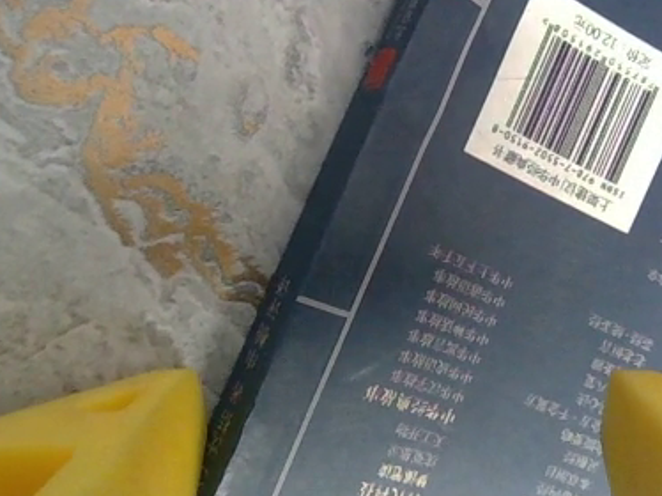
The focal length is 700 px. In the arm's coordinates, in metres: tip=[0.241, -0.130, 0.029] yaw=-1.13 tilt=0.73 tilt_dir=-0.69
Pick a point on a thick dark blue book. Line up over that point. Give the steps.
Thick dark blue book: pixel (579, 183)
Spot straight below the gripper: (371, 389)
Gap right in the image: about 0.036 m
Gap up in the image: about 0.026 m
Image right, in the arm's axes = (cos(yaw), sin(yaw)) = (cos(-1.13), sin(-1.13)) = (0.427, -0.904)
Image up, in the arm's axes = (-sin(yaw), cos(yaw)) = (0.904, 0.427)
Move = gap right * image right + gap up * image up = 0.036 * (0.427, -0.904) + 0.026 * (0.904, 0.427) = (0.039, -0.021) m
Target = tip + move = (0.241, -0.130) + (0.039, -0.021) = (0.280, -0.151) m
Length of the move = sqrt(0.039^2 + (-0.021)^2) = 0.044 m
Lined up before moving (within 0.02 m)? 0.044 >= 0.02, so no
